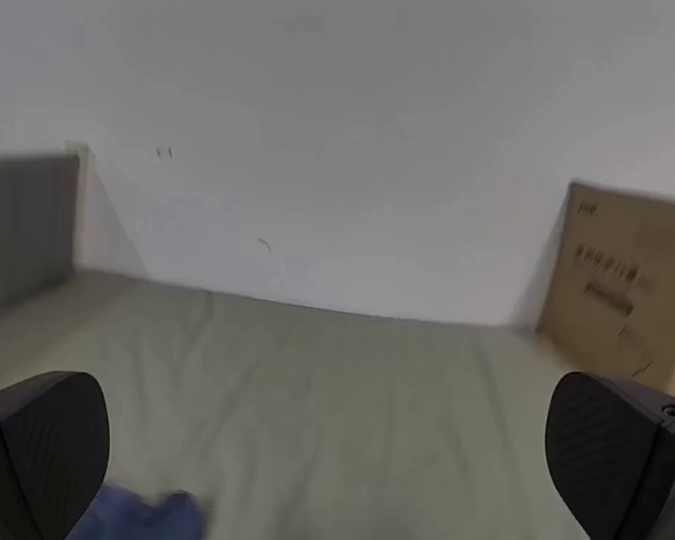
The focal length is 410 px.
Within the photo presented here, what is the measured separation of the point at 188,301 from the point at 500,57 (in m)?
1.14

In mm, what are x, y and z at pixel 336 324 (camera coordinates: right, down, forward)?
(-3, 148, 1103)

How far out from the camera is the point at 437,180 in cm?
113.6

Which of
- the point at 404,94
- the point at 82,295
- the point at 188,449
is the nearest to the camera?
the point at 188,449

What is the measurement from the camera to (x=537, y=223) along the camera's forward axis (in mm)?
1195

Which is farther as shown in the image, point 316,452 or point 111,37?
point 111,37

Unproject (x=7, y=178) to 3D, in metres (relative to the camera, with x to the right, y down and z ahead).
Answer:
(-0.724, -0.163, 0.691)

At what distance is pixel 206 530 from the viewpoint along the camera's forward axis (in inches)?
16.64

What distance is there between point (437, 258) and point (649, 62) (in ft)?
3.42

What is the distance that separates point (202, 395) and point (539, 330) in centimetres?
107.0

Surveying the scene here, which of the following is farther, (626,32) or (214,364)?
(626,32)

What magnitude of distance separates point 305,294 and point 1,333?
2.652 feet

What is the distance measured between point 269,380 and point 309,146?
637 millimetres

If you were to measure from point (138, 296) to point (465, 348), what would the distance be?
34.72 inches

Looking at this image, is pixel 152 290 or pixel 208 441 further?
pixel 152 290

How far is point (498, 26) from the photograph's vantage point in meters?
1.00

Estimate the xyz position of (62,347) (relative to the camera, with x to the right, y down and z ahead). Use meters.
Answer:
(-0.535, 0.178, 0.690)

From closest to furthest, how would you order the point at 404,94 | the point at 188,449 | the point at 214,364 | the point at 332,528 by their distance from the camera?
1. the point at 332,528
2. the point at 188,449
3. the point at 214,364
4. the point at 404,94

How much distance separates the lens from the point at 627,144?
1119 millimetres

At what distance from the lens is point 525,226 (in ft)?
3.92

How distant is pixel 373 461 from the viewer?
61.1 cm

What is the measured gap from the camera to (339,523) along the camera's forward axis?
478mm

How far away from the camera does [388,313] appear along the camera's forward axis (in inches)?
48.74
